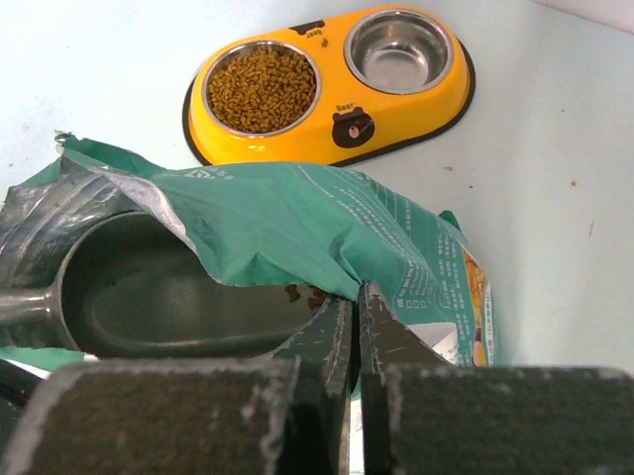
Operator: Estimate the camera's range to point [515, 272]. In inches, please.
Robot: 18.0
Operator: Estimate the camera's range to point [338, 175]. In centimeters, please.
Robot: 18.3
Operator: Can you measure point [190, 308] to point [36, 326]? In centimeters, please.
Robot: 6.0
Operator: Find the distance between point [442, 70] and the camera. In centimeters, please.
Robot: 51.2
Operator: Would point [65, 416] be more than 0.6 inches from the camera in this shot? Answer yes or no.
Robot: Yes
